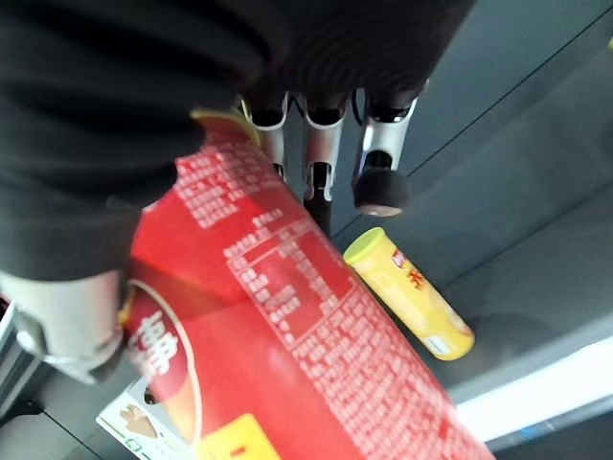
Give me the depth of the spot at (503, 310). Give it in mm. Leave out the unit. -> 434
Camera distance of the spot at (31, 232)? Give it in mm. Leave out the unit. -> 49
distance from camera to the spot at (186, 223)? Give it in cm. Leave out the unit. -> 8.3
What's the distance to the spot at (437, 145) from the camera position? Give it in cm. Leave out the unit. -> 51.9
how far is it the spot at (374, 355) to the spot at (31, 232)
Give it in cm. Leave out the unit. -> 8.1
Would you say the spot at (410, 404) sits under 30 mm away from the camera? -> no
